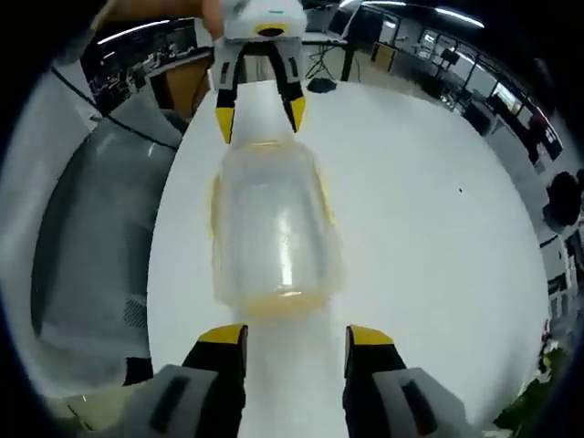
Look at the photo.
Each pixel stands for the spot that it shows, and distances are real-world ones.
Question: How far would I have to move to get from the spot at pixel 387,191 to the spot at pixel 177,255 in a straight line? Reply in plain English.
Answer: They're about 33.1 cm apart.

Question: what's the real distance the spot at pixel 154,162 to the spot at pixel 188,341
Reply in plain English.
Answer: Around 32.6 cm, point to point.

Question: How far does the camera sit from the spot at pixel 157,156? Reply in plain English.
Answer: Roughly 29.6 cm.

Question: Which sits further from the lens, the spot at pixel 387,191 or the spot at pixel 287,274? Reply in plain English.
Answer: Farther: the spot at pixel 387,191

Question: distance camera the spot at pixel 328,179
Reply in plain English.
Answer: Maybe 28.7 cm.

Question: Report the depth value at the spot at pixel 154,162. Reply in plain English.
Answer: Approximately 28.9 cm.

Question: Depth-wise, which is further back, the spot at pixel 188,341 or the spot at pixel 177,255? Reply in plain English.
Answer: I think the spot at pixel 177,255.

